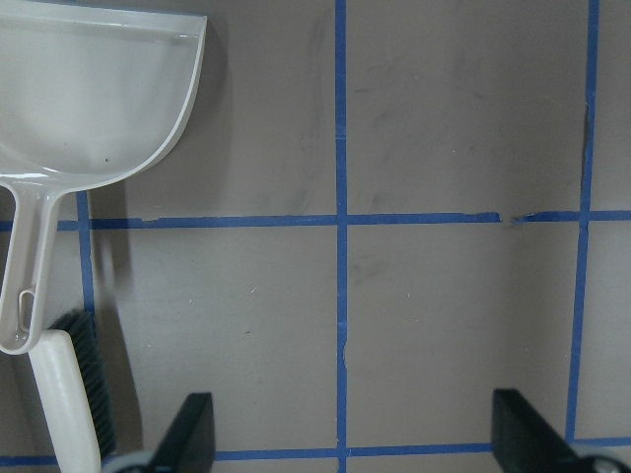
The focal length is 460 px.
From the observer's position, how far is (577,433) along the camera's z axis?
1.569 ft

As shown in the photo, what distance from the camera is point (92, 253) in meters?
0.437

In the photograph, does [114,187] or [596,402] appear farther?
[596,402]

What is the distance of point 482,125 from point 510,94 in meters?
0.039

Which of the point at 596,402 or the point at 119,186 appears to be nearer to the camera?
the point at 119,186

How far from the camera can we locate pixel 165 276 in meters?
0.443

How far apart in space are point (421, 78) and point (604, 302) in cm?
29.3

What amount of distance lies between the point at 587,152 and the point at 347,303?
0.277 m

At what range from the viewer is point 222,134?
0.429 m

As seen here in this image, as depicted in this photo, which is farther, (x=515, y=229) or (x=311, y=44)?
(x=515, y=229)

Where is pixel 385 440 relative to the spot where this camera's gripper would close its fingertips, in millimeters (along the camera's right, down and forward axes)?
(55, 155, 312)

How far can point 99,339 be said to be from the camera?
1.468 feet

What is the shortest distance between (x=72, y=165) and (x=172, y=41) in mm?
147

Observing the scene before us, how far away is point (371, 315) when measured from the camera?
455mm

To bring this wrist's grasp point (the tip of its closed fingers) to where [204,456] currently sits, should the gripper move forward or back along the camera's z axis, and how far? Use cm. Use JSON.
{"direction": "back", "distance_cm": 2.7}

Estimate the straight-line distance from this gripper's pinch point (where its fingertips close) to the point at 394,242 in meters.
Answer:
0.299

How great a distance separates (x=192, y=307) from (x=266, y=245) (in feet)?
0.313

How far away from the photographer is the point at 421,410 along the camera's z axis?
0.469 m

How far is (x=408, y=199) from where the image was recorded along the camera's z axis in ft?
1.452

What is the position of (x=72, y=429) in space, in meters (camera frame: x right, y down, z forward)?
(-0.216, 0.170, 0.394)

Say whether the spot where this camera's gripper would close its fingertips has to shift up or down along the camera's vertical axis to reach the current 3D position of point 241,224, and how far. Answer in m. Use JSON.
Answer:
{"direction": "up", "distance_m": 0.069}

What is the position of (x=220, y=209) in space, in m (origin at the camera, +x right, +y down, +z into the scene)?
(-0.097, -0.023, 0.437)

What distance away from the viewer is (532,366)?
468 mm

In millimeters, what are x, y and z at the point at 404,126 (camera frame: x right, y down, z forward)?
(79, -102, 434)

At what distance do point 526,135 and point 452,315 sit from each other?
0.626 feet
